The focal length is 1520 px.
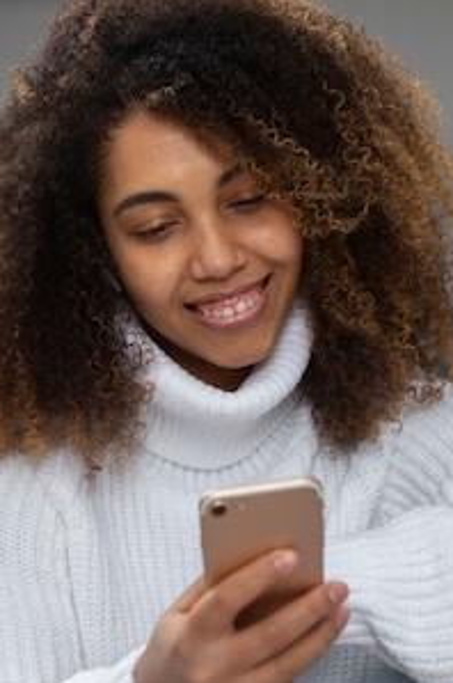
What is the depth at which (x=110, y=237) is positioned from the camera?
1242mm

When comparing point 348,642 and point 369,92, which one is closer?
point 348,642

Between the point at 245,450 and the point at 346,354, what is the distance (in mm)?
125

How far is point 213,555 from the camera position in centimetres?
90

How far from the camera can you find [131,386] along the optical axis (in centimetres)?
122

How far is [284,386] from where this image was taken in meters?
1.21

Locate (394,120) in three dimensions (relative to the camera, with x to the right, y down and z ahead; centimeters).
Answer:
(15, -20, 134)

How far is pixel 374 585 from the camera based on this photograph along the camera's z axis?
1.08 m

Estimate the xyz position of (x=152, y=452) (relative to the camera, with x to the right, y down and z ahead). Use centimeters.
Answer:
(-6, 9, 123)

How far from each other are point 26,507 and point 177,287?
209mm

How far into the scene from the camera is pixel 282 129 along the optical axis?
1237mm

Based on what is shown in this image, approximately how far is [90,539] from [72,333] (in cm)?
18

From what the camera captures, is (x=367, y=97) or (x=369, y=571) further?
(x=367, y=97)

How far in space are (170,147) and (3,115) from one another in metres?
0.21

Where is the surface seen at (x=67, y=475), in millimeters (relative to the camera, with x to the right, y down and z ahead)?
(-125, 105, 1192)

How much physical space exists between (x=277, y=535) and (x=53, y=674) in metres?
0.31

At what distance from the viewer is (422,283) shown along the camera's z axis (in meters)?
1.34

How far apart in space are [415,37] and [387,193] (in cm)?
732

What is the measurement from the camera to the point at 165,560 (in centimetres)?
119

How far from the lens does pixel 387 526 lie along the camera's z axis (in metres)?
1.14
